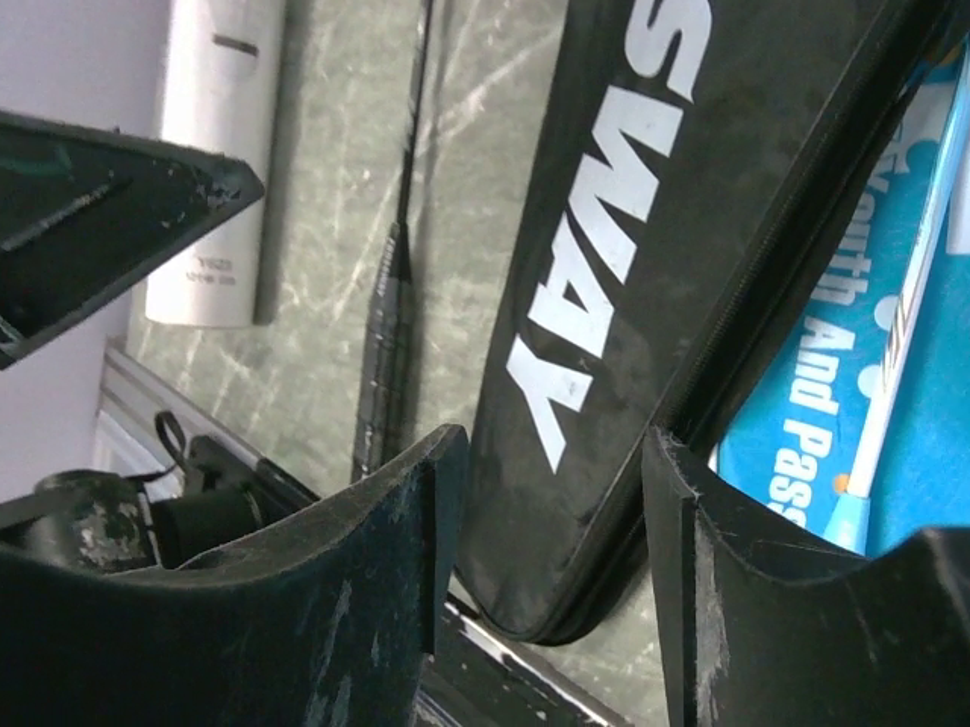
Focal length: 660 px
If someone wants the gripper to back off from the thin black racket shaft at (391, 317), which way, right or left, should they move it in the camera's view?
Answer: right
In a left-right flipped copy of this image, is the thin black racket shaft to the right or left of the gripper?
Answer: right
